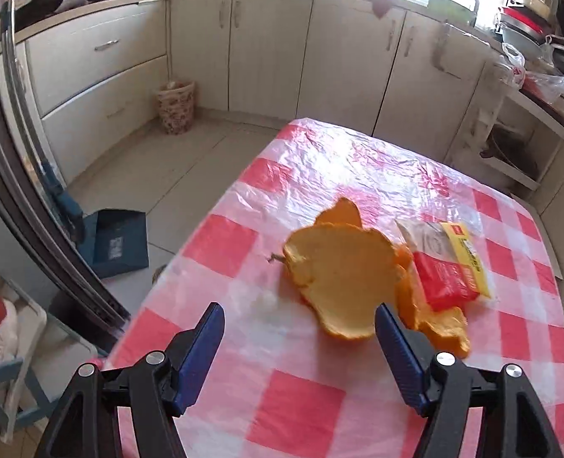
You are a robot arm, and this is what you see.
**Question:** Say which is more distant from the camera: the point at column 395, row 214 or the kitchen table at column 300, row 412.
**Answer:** point at column 395, row 214

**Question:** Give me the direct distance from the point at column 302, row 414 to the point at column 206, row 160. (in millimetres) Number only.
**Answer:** 1048

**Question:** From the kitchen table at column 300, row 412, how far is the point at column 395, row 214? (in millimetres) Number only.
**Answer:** 231

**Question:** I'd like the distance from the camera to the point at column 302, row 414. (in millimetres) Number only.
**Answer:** 140

